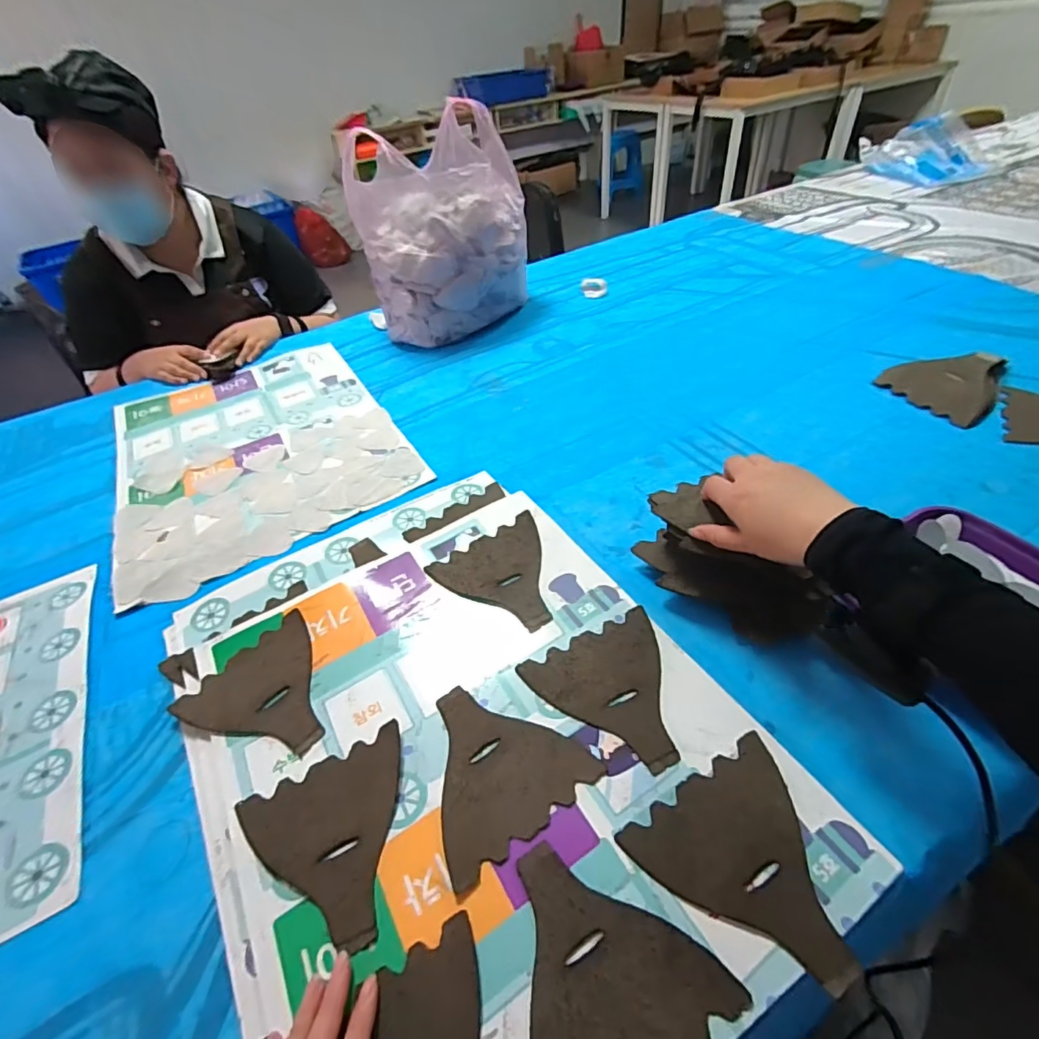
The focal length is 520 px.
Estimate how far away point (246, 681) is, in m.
0.466
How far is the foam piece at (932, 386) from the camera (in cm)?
69.7
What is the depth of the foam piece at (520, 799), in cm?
41.4
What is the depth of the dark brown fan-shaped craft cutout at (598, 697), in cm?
44.4
